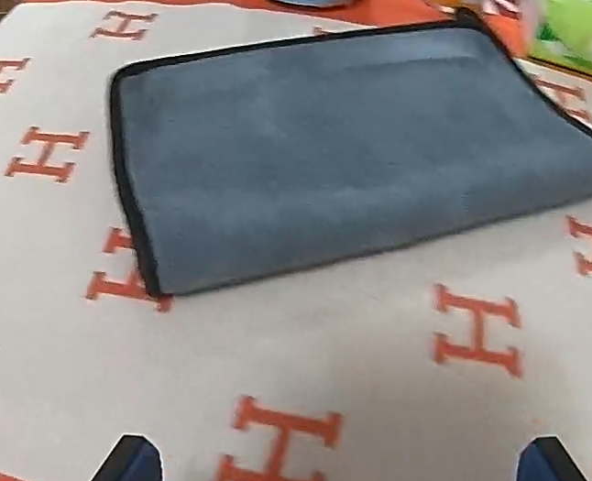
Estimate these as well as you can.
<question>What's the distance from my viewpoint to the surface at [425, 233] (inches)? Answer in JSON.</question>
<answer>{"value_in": 11.6}</answer>
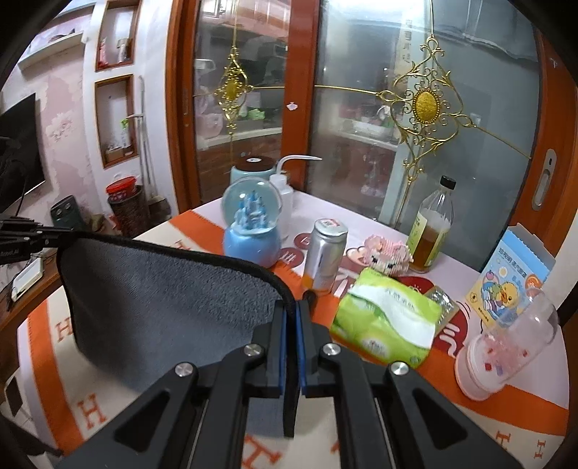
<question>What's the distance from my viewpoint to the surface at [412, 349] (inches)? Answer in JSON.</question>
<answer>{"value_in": 8.2}</answer>
